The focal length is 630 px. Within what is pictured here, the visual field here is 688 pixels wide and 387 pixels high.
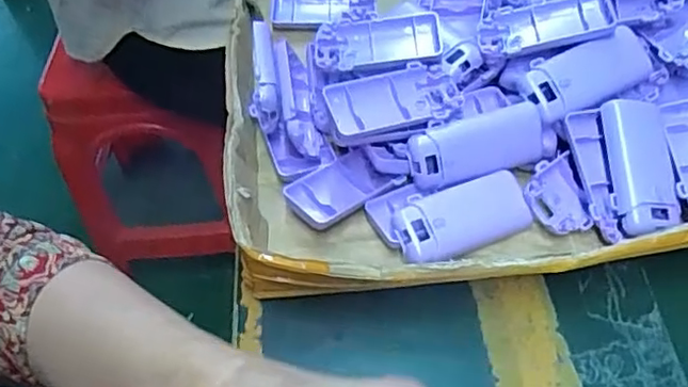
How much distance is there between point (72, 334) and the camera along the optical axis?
298 millimetres

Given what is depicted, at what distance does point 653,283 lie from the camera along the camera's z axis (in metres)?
0.41

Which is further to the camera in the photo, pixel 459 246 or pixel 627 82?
pixel 627 82

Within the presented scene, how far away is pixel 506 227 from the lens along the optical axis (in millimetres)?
415

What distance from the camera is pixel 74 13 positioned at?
33.88 inches

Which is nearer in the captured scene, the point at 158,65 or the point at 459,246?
the point at 459,246

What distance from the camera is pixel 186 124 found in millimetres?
1006

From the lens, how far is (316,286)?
39.3 centimetres

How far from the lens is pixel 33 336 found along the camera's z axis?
1.010ft

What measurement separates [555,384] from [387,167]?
0.18m

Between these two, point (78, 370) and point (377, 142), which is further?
point (377, 142)

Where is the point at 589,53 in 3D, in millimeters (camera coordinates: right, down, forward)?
(174, -99, 445)

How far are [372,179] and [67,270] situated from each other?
0.701 feet

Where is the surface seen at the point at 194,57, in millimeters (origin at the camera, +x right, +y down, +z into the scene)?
(-200, -183, 841)

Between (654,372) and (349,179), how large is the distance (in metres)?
0.23

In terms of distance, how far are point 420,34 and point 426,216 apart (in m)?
0.15

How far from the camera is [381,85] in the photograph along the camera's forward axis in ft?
1.47

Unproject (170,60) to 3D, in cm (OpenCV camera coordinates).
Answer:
(-23.8, -18.2, 85.7)

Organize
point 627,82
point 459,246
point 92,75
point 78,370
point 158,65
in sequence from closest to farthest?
point 78,370 < point 459,246 < point 627,82 < point 158,65 < point 92,75

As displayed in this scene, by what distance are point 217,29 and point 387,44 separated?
41.0cm

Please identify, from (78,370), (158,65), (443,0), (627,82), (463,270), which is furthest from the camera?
(158,65)

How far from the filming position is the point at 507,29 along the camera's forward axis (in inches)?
18.97
